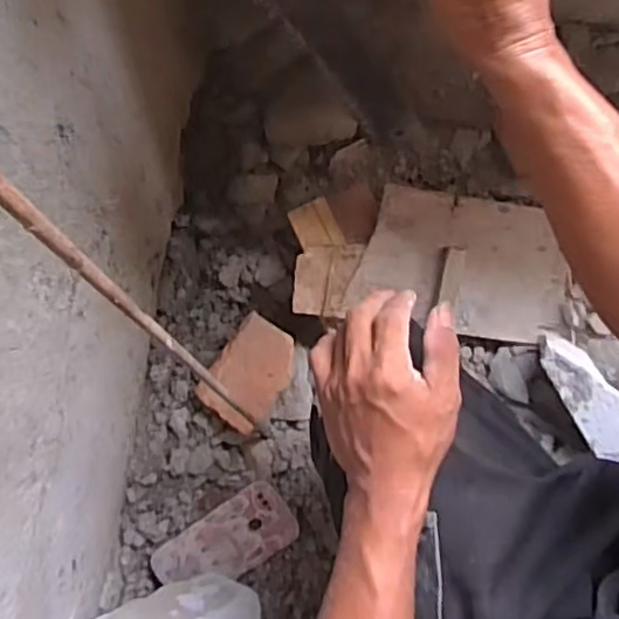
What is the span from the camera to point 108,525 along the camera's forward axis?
0.74m

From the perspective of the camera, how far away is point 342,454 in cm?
46.7

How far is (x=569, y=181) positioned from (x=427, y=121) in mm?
439

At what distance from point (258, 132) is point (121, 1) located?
0.988 feet

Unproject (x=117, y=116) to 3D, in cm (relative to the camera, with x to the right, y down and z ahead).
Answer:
(-15.5, -15.6, 54.2)

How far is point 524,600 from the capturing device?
0.47 meters

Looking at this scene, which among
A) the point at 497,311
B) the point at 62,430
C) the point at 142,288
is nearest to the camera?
the point at 62,430

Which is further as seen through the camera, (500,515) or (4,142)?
(500,515)

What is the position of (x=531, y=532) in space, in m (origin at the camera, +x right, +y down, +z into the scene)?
(0.146, 0.146, 0.486)

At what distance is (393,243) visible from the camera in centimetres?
74.2

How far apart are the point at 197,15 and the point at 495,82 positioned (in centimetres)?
41.8

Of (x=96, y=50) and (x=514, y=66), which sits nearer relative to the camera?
(x=514, y=66)

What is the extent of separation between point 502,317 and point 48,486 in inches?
19.26

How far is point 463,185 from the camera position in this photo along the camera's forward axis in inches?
31.48

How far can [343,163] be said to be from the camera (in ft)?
2.66

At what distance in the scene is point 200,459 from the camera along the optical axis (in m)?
0.80

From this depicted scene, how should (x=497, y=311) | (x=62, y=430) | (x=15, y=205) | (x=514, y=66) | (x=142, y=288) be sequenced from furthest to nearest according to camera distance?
1. (x=497, y=311)
2. (x=142, y=288)
3. (x=62, y=430)
4. (x=514, y=66)
5. (x=15, y=205)

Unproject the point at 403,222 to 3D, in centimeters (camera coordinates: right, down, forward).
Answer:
(9.8, -9.2, 73.8)

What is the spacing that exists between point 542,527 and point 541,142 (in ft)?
0.87

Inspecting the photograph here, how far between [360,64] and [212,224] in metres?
0.24

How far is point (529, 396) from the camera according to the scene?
0.79 m

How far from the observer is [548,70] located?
0.35 metres

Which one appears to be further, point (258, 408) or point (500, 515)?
point (258, 408)
